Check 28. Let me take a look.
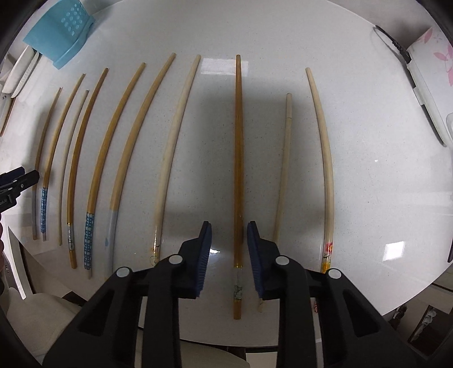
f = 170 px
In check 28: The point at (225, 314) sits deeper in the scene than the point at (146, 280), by 6 cm.
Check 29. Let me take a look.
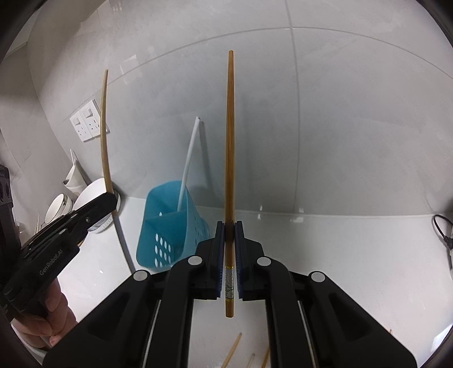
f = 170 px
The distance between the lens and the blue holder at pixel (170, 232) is 29 cm.
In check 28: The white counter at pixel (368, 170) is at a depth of 13 cm.
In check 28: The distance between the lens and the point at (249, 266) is 12 cm.
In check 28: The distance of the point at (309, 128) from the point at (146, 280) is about 15 cm.
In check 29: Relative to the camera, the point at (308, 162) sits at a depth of 25 cm.
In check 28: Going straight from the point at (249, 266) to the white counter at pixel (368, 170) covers 14 cm.
